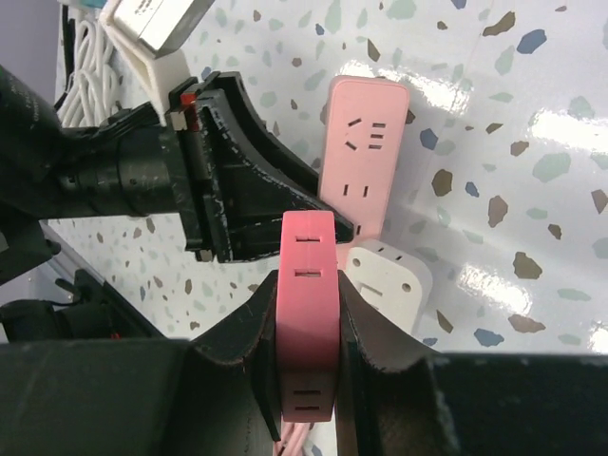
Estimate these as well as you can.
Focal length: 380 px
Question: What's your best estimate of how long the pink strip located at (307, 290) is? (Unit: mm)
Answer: 67 millimetres

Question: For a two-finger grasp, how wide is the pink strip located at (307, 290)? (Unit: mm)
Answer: 16 millimetres

